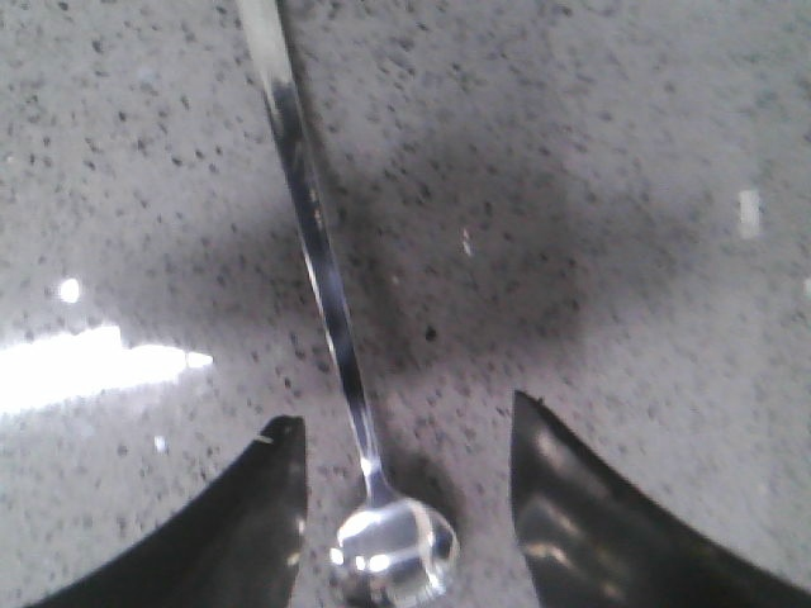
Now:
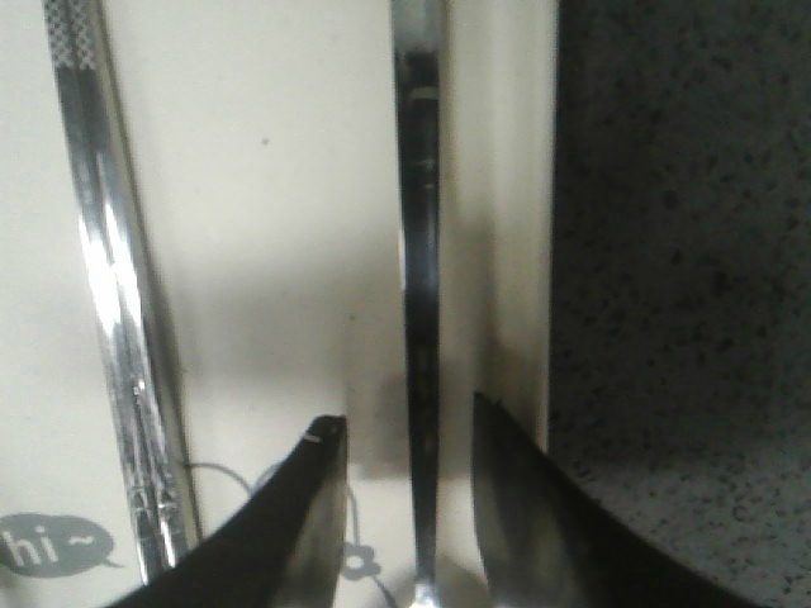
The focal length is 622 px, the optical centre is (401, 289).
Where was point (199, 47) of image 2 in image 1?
out of view
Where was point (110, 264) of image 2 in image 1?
out of view
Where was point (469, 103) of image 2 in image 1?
out of view
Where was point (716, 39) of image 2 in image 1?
out of view
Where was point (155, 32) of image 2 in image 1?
out of view
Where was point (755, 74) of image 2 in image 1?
out of view
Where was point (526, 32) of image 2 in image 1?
out of view
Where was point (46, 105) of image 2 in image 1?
out of view
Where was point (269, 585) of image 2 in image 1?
on the gripper
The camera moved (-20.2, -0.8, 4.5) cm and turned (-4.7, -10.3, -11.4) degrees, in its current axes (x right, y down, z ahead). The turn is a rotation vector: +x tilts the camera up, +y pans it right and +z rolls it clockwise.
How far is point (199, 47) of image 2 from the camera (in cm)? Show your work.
In image 1: out of view, so can't triangulate
Depth by eye ≈ 11.2 cm
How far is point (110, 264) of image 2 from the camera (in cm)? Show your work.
In image 1: out of view, so can't triangulate
Depth by eye ≈ 12.4 cm
